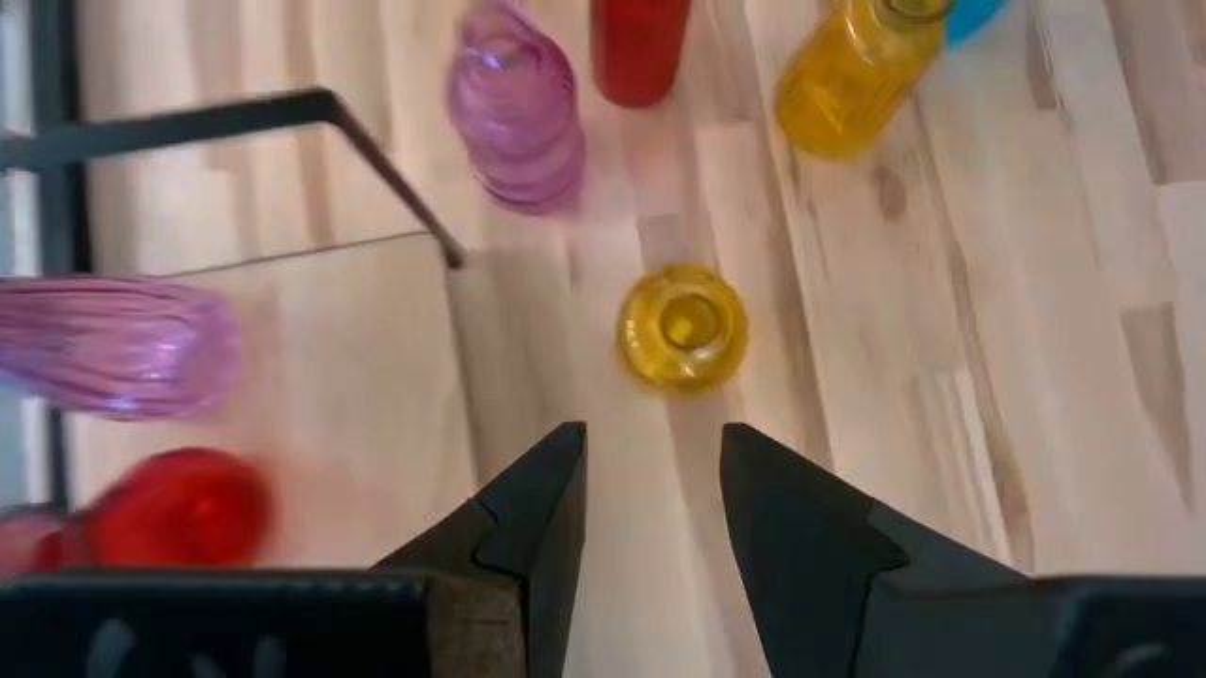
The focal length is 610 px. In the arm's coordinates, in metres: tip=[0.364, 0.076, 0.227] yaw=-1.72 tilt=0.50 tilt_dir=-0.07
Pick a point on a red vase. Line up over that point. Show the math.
Red vase: pixel (630, 46)
Going straight down, the gripper lands at: (645, 439)
Gap right in the picture ≈ -0.006 m
Gap up in the picture ≈ 0.197 m
Picture right, in the arm's axes = (cos(yaw), sin(yaw)) = (cos(-1.72), sin(-1.72)) = (-0.149, -0.989)
Picture up, in the arm's axes = (-sin(yaw), cos(yaw)) = (0.989, -0.149)
Move = gap right × picture right + gap up × picture up = -0.006 × (-0.149, -0.989) + 0.197 × (0.989, -0.149) = (0.196, -0.023) m
Target = tip + move = (0.364, 0.076) + (0.196, -0.023) = (0.560, 0.053) m
Length of the move = √(0.196² + (-0.023)²) = 0.197 m
Lined up already (within 0.02 m)? 0.197 ≥ 0.02, so no
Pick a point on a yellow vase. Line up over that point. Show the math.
Yellow vase: pixel (684, 326)
Going straight down, the gripper lands at: (645, 439)
Gap right in the picture ≈ 0.016 m
Gap up in the picture ≈ 0.048 m
Picture right, in the arm's axes = (cos(yaw), sin(yaw)) = (cos(-1.72), sin(-1.72)) = (-0.149, -0.989)
Picture up, in the arm's axes = (-sin(yaw), cos(yaw)) = (0.989, -0.149)
Move = gap right × picture right + gap up × picture up = 0.016 × (-0.149, -0.989) + 0.048 × (0.989, -0.149) = (0.045, -0.023) m
Target = tip + move = (0.364, 0.076) + (0.045, -0.023) = (0.409, 0.053) m
Length of the move = √(0.045² + (-0.023)²) = 0.051 m
Lined up already (within 0.02 m)? 0.051 ≥ 0.02, so no
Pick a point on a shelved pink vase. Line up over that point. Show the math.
Shelved pink vase: pixel (119, 345)
Going straight down, the gripper lands at: (645, 439)
Gap right in the picture ≈ -0.216 m
Gap up in the picture ≈ 0.039 m
Picture right, in the arm's axes = (cos(yaw), sin(yaw)) = (cos(-1.72), sin(-1.72)) = (-0.149, -0.989)
Picture up, in the arm's axes = (-sin(yaw), cos(yaw)) = (0.989, -0.149)
Move = gap right × picture right + gap up × picture up = -0.216 × (-0.149, -0.989) + 0.039 × (0.989, -0.149) = (0.071, 0.208) m
Target = tip + move = (0.364, 0.076) + (0.071, 0.208) = (0.435, 0.284) m
Length of the move = √(0.071² + 0.208²) = 0.220 m
Lined up already (within 0.02 m)? 0.220 ≥ 0.02, so no
